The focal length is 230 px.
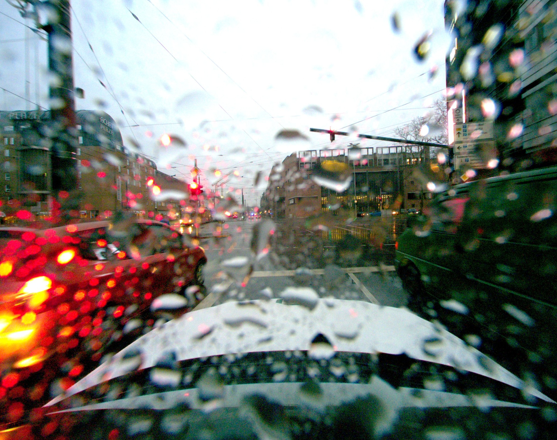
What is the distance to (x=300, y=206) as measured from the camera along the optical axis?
225ft

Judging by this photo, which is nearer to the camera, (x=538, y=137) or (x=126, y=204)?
(x=538, y=137)

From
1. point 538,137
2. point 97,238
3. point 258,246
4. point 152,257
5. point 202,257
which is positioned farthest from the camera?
point 538,137

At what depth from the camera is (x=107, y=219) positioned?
117 inches

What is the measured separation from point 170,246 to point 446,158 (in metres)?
16.4

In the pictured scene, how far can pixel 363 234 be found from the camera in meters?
42.5

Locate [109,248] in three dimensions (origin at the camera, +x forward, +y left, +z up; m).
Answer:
(2.78, 1.95, -0.32)

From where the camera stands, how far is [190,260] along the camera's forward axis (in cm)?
450

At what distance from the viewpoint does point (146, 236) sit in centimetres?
344

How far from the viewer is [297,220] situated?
68.8 meters

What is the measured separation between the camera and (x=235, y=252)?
29.3 feet

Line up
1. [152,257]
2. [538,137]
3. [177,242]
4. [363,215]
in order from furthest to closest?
[363,215]
[538,137]
[177,242]
[152,257]

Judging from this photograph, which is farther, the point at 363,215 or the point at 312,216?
the point at 312,216

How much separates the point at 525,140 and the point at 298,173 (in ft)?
190

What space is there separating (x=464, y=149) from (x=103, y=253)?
17622mm

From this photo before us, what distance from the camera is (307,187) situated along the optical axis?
68000mm

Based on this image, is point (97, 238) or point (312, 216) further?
point (312, 216)

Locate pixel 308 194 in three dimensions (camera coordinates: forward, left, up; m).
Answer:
(68.02, -9.18, 7.54)

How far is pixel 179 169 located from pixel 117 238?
34.1 feet

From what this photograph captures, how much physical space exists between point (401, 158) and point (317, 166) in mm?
54949

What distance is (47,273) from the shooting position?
220cm

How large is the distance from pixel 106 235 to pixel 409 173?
54.9 ft

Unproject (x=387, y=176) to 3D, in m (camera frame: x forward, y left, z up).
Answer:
(46.46, -22.97, 8.98)
